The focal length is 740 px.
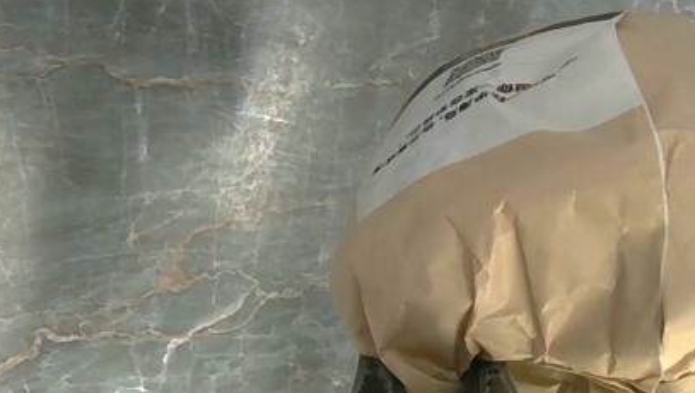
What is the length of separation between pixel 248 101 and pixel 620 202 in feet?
0.59

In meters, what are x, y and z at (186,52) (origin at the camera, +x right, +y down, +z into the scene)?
(-0.049, -0.045, 0.250)

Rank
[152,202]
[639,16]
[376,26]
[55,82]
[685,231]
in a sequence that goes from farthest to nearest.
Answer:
[376,26] > [152,202] > [55,82] > [639,16] > [685,231]

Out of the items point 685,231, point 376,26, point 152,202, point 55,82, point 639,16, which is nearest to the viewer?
point 685,231

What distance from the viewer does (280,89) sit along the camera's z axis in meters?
0.27

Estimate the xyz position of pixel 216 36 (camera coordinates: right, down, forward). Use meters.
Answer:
(-0.041, -0.051, 0.254)

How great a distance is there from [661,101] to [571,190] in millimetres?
23

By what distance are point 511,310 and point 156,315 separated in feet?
0.63

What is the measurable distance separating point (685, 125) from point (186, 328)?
0.714 feet

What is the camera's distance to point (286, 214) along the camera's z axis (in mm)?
295

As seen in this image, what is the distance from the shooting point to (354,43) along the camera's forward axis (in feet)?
0.94

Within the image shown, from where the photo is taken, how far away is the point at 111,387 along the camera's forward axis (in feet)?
0.91

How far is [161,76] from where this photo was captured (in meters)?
0.25

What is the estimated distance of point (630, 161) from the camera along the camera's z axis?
0.11 metres

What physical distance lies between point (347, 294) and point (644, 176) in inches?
2.08

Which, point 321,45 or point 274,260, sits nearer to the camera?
point 321,45

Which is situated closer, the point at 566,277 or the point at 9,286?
the point at 566,277

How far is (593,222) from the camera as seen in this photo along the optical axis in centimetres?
10.8

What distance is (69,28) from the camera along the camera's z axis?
0.23m

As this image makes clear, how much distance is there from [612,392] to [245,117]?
182 millimetres

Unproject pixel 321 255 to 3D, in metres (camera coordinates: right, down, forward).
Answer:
(-0.010, 0.025, 0.314)

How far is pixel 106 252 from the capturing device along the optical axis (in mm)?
257

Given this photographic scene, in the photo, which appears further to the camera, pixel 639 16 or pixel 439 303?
pixel 639 16
